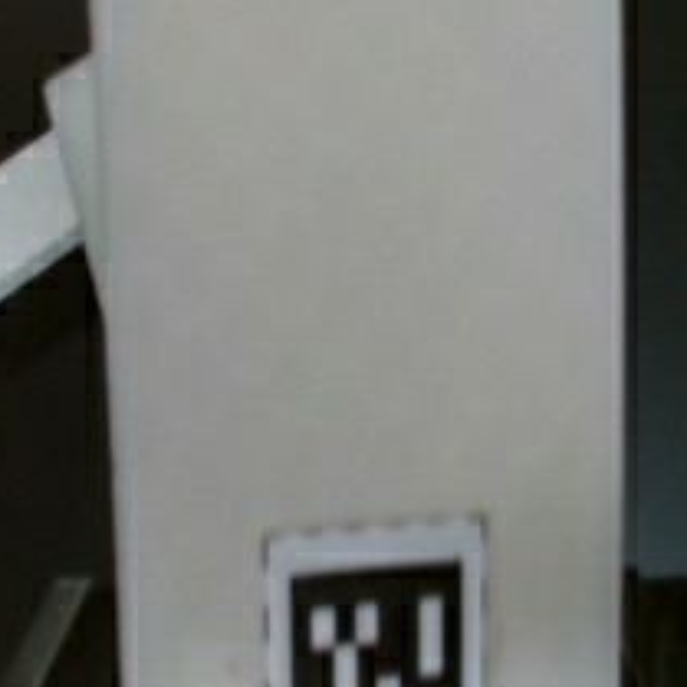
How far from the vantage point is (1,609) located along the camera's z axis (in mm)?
220

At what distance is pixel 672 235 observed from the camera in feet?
0.782

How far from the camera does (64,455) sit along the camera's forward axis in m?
0.219

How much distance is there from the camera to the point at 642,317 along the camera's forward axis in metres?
0.240

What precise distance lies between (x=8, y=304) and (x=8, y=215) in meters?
0.040

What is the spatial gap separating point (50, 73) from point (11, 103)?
1.6 centimetres

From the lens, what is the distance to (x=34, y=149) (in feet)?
0.593

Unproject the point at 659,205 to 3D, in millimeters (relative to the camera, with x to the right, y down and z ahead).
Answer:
(145, -36, 236)

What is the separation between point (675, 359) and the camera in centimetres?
24.3

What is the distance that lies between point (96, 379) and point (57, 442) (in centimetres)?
2.2

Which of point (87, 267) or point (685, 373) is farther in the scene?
point (685, 373)

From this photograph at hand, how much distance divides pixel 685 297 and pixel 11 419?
0.299 meters

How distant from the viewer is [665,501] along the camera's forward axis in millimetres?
248

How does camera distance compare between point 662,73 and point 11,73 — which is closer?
point 11,73

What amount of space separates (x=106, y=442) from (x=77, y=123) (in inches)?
6.13

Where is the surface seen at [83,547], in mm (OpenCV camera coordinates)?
(-110, 48, 223)

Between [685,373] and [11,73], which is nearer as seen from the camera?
[11,73]

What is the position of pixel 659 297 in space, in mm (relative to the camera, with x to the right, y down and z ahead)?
(147, -12, 240)

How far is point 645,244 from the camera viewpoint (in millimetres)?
237

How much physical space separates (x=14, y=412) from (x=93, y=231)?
0.165m

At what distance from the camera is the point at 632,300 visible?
0.239m
